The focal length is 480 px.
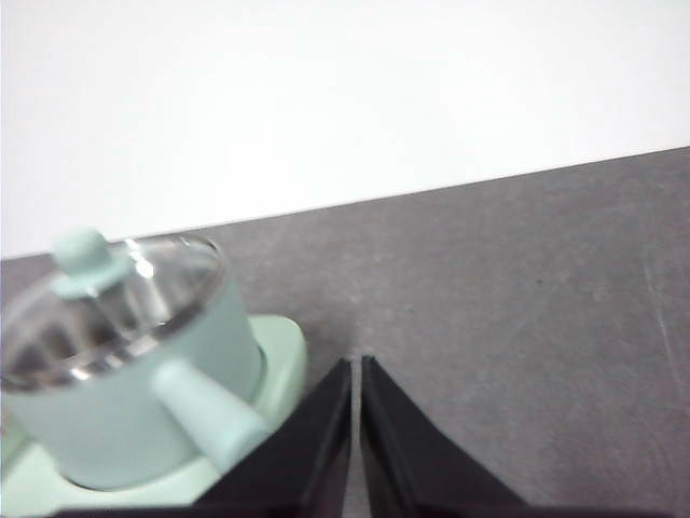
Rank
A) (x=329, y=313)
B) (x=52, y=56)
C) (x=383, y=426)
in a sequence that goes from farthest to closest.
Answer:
1. (x=52, y=56)
2. (x=329, y=313)
3. (x=383, y=426)

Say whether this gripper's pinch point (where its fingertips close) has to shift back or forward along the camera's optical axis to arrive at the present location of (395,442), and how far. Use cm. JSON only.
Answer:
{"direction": "back", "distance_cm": 4.2}

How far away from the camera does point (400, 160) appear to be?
2.418 ft

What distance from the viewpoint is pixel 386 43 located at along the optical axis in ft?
2.200

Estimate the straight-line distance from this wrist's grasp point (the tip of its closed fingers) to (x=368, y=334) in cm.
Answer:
34.2

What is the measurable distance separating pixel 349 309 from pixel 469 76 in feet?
1.249

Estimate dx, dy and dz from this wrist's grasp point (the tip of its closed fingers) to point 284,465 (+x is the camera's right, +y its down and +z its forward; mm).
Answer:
(-12, 3, -48)

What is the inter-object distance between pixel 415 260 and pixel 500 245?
0.097 metres

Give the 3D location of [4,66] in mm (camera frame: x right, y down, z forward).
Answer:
(-545, -299, 756)

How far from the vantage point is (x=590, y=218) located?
55.6 centimetres

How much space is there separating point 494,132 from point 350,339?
1.321 feet

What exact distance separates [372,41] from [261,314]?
0.405 m

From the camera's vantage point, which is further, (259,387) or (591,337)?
(591,337)

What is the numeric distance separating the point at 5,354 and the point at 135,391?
0.350 ft

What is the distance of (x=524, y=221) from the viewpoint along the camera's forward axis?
0.587m

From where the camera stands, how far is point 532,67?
652 mm

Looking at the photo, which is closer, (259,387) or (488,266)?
(259,387)

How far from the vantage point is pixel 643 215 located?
537 mm

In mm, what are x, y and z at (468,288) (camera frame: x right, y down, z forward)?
(116, 32, 492)

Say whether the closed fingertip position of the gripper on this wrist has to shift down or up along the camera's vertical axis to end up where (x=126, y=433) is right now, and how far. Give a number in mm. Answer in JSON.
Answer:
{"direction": "down", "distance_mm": 70}

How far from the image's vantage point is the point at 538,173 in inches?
27.74

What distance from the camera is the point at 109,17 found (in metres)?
0.707

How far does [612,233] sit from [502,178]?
22.8 centimetres

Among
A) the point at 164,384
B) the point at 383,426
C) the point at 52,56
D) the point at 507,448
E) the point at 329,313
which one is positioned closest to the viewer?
the point at 383,426

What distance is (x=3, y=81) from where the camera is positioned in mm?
768

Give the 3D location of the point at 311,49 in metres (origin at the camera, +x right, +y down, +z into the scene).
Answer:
(-0.060, -0.294, 0.688)

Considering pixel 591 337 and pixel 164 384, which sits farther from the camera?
pixel 591 337
